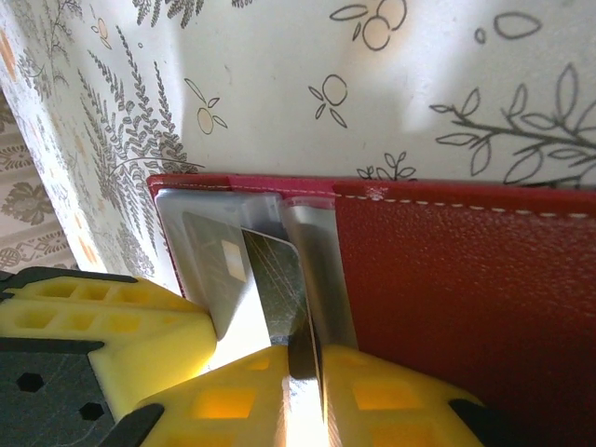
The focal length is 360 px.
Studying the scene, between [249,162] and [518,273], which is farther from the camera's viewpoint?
[249,162]

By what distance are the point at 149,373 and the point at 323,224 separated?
7.1cm

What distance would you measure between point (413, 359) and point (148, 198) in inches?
5.63

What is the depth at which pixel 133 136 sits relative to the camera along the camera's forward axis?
0.156 metres

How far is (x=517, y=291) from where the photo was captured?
53mm

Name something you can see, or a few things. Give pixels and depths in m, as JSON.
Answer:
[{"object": "dark card", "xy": [277, 280], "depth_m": 0.089}]

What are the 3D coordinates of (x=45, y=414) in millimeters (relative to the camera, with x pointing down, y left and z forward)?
(51, 68, 96)

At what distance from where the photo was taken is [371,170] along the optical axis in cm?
6.8

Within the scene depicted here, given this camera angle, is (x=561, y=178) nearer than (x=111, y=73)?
Yes

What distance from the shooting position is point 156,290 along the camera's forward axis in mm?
135

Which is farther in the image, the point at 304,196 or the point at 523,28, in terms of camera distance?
the point at 304,196

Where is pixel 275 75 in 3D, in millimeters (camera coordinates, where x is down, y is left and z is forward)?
(-31, 5, 77)

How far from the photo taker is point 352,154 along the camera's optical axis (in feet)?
0.228

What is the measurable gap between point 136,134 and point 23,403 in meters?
0.103

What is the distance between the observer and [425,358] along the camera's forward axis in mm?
70

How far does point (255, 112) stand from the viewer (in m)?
0.087

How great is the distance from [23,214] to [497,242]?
66.4 cm

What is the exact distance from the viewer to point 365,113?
64 mm
